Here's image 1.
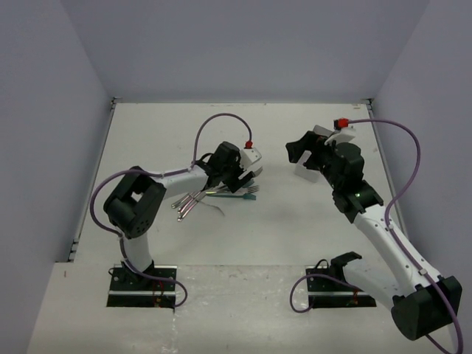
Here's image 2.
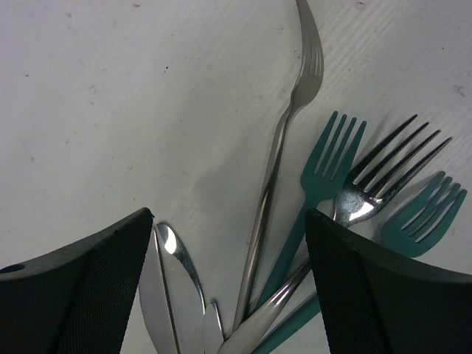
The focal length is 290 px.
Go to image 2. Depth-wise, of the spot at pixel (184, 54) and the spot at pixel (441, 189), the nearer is the spot at pixel (441, 189).
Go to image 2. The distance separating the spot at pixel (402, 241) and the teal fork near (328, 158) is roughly 59 millimeters.
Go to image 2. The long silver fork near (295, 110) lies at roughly 162 millimeters from the camera.
